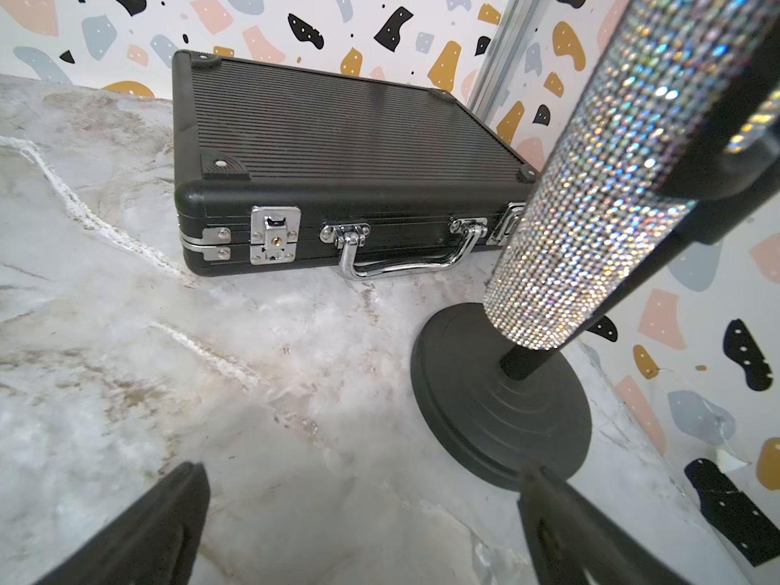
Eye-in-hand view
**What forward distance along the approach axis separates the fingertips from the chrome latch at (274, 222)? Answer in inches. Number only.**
4.9

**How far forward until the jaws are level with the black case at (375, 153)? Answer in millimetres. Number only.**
197

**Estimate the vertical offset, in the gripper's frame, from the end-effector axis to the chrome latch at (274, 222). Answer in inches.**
up: 1.4

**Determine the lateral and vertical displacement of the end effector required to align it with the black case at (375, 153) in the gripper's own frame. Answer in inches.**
right: 0.3, up: 2.5

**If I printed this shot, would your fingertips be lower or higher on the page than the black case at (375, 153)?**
lower

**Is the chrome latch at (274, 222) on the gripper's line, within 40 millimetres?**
nope

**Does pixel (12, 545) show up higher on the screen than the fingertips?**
nope

